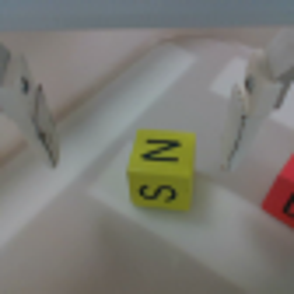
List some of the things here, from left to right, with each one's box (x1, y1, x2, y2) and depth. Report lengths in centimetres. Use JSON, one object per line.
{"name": "yellow letter cube", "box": [130, 130, 196, 210], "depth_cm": 20.1}
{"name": "red letter cube", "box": [262, 158, 294, 228], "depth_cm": 20.8}

